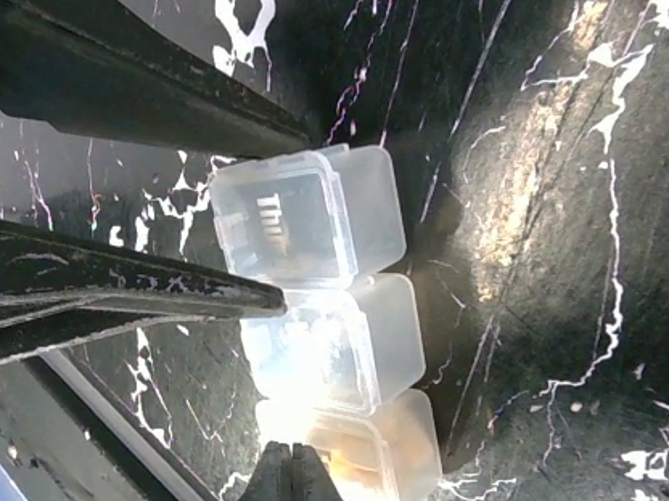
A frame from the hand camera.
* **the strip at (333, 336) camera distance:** 13.4 centimeters
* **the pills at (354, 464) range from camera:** 13.8 centimeters
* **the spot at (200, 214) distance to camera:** 19.0 centimeters
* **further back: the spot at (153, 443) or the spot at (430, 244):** The spot at (153, 443)
